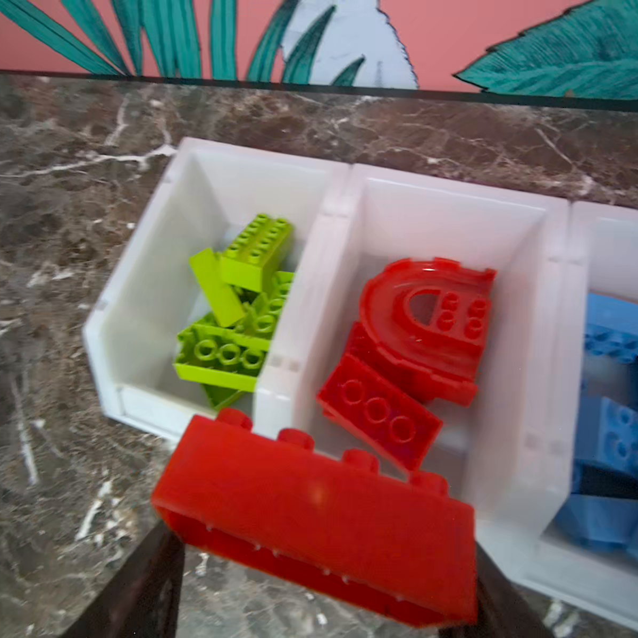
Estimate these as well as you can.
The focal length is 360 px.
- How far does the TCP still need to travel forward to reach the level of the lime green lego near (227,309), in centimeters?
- approx. 16.7 cm
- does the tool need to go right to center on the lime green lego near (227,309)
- no
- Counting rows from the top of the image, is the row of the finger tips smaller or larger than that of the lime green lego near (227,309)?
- larger
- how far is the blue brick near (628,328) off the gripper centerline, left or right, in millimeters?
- 191 mm to the right
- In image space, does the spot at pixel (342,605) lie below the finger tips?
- yes
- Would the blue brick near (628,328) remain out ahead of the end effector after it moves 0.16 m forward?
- no
